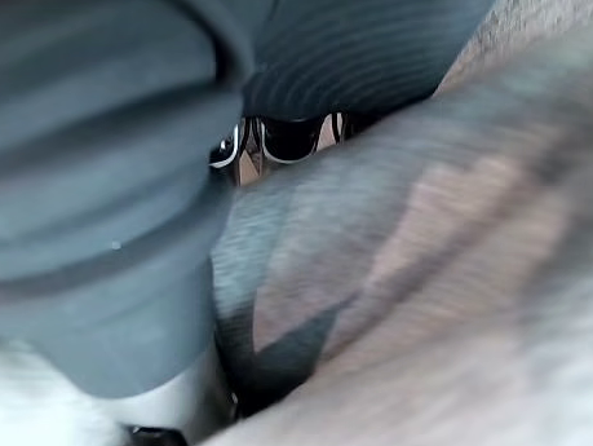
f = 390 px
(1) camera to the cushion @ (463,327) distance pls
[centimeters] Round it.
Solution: ~4cm
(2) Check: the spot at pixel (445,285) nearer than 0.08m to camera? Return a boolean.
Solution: true
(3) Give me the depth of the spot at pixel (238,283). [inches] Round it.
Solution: ~3in
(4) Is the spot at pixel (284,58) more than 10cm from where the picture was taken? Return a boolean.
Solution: false
